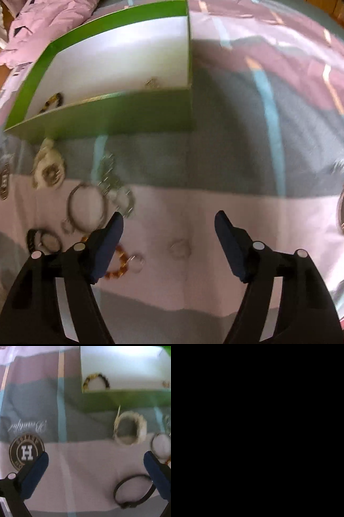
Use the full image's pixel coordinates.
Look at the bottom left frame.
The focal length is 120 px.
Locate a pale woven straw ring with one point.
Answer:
(130, 430)

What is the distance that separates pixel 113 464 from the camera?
0.196 meters

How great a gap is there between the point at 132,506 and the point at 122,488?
4.1 centimetres

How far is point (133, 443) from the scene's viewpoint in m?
0.193

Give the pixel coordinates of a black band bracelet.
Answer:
(134,491)

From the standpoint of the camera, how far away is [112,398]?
0.178 metres

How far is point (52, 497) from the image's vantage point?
0.591 ft

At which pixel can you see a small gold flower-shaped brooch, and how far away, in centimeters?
(166, 384), 24.0 centimeters

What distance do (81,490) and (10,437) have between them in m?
0.174

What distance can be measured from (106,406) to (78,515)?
0.678 ft

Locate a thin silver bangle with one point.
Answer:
[163,446]

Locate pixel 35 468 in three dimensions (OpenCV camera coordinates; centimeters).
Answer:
(-4.1, 3.1, 8.7)

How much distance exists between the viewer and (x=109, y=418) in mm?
220

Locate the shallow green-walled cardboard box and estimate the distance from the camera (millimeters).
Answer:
(135,400), 192 millimeters

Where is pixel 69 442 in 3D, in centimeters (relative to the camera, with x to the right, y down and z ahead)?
(-2.9, 2.0, 20.9)

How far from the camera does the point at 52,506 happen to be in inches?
6.88

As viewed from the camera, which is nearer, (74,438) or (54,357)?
(74,438)

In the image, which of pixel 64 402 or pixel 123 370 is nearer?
pixel 64 402

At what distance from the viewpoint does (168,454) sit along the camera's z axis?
0.194 metres

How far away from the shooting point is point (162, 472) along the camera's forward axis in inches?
2.73

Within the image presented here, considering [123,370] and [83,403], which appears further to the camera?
[123,370]

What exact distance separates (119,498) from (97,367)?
0.291m
